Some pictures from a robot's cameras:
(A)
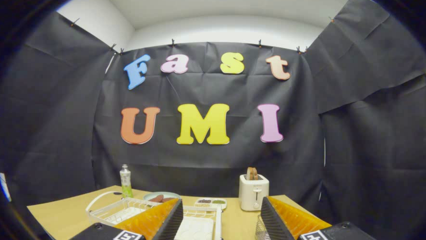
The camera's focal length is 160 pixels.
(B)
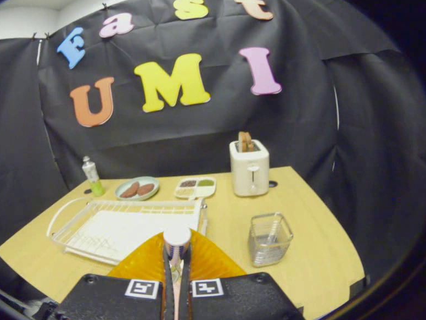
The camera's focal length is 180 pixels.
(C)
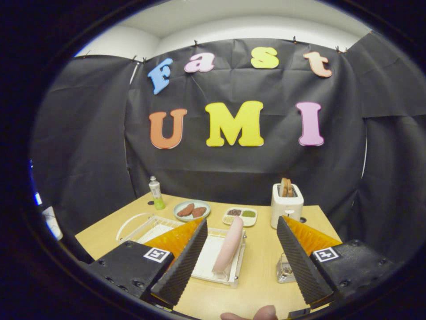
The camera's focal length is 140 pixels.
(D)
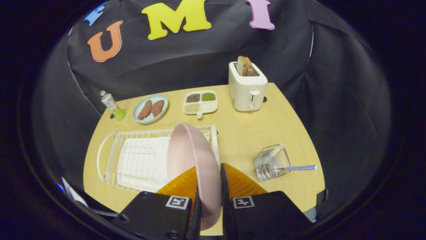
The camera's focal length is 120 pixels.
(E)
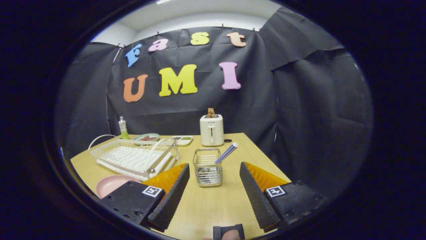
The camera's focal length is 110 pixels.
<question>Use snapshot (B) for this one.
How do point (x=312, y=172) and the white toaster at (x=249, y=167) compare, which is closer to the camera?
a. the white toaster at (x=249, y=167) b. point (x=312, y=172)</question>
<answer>a</answer>
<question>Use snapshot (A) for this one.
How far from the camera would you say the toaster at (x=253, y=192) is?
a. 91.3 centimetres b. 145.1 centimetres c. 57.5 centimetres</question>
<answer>c</answer>
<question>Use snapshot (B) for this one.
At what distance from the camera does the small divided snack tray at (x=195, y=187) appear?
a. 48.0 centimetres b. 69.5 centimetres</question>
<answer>b</answer>
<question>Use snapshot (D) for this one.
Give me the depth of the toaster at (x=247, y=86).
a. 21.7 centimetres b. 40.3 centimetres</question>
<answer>b</answer>
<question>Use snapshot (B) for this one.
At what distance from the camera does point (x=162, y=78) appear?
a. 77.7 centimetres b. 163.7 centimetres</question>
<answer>a</answer>
